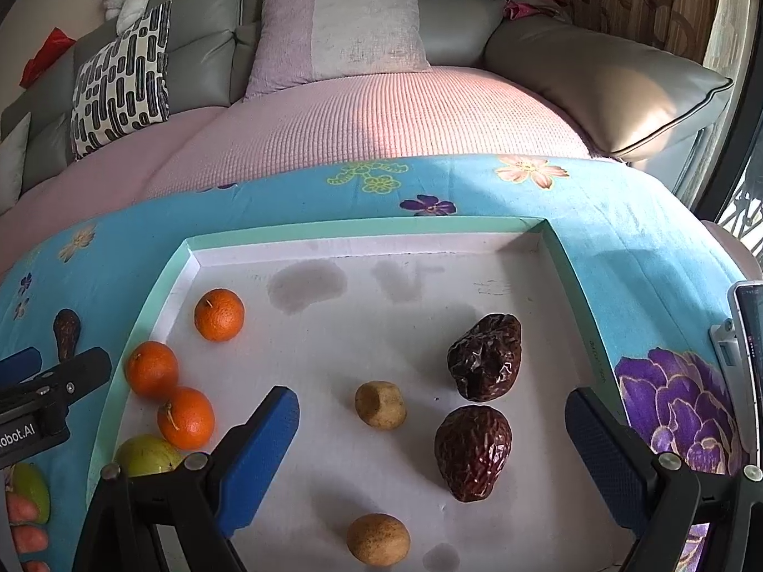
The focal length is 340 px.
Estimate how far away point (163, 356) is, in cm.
16.1
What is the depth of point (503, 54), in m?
0.66
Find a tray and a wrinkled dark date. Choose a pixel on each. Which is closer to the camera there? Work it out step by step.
Tray: at (346, 302), depth ≈ 22.2 cm
Wrinkled dark date: at (485, 358), depth ≈ 16.1 cm
Compare the depths: 16.1 < 22.2
Answer: wrinkled dark date
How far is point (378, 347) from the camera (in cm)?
20.0
